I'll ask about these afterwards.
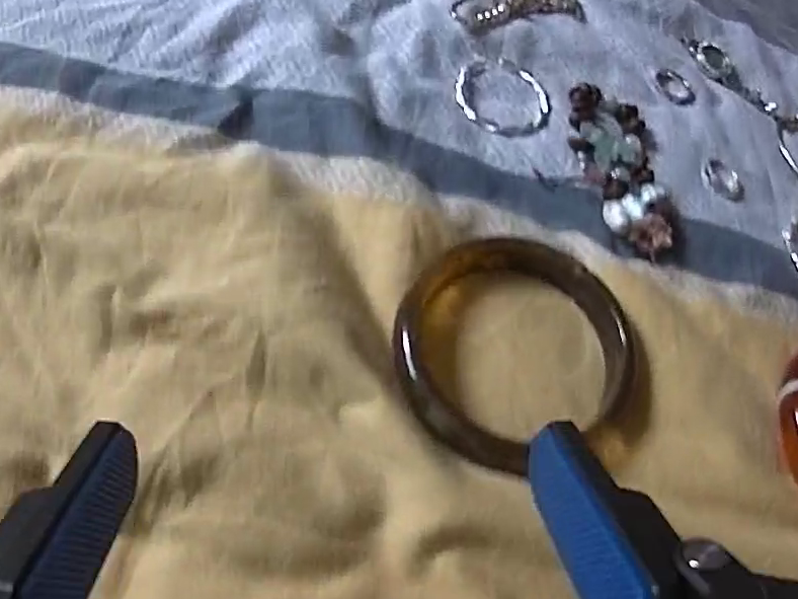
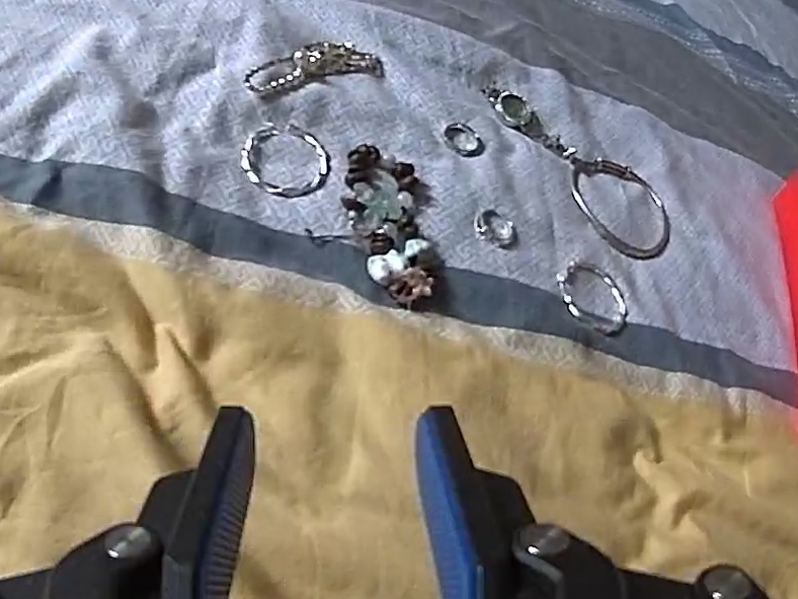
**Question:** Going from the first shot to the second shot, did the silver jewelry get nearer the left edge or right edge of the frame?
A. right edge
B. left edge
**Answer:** B.

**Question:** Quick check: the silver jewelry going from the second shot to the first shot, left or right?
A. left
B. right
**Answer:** B.

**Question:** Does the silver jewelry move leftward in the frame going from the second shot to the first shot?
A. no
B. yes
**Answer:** A.

